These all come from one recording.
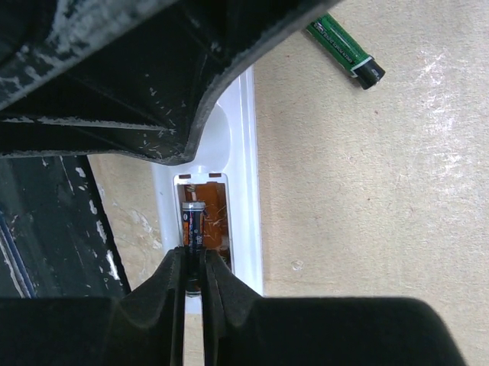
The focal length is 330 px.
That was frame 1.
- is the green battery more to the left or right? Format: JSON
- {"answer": "right"}
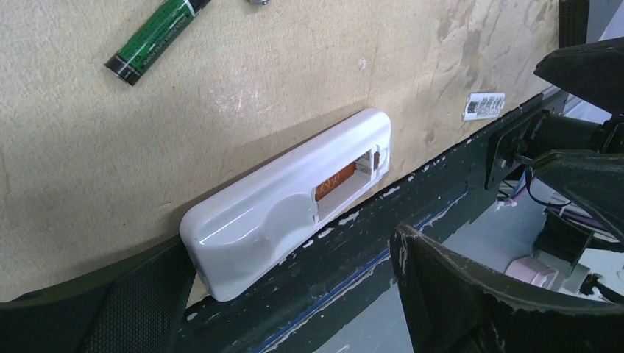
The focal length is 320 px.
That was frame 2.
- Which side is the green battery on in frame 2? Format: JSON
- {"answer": "left"}
